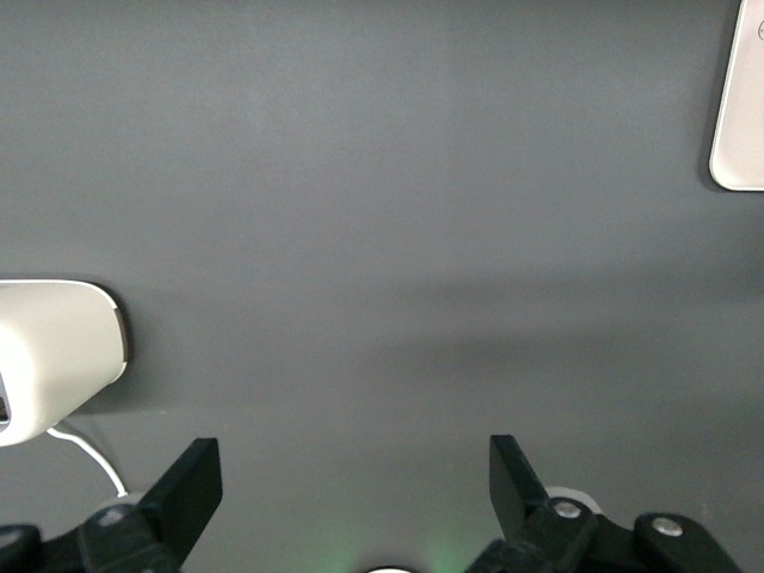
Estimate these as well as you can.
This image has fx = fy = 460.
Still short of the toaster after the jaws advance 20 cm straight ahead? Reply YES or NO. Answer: YES.
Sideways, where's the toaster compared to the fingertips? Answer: Left: 31.3 cm.
